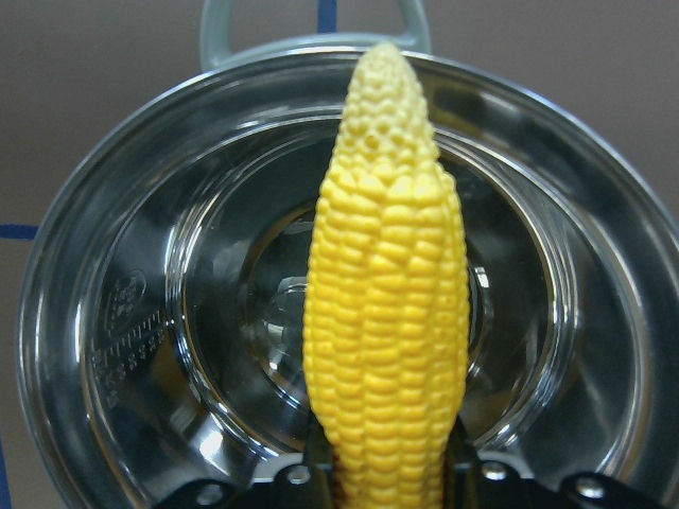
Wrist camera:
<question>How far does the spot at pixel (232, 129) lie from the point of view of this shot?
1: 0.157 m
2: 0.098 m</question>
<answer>1</answer>
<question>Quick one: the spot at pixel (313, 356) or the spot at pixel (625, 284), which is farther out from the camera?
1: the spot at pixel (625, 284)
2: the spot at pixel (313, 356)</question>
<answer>1</answer>
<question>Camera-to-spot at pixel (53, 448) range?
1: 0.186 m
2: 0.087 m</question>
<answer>1</answer>
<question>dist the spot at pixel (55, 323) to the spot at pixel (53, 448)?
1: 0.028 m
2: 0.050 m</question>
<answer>2</answer>
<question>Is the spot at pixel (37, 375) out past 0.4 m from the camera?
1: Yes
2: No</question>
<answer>2</answer>
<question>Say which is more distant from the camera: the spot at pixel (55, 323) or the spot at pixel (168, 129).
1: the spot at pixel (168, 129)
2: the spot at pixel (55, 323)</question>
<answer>2</answer>
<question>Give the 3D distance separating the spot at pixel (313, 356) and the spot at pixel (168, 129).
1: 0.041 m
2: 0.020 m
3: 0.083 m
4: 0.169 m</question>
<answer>3</answer>
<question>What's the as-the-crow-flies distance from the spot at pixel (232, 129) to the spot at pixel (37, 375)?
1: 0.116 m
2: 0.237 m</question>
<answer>1</answer>
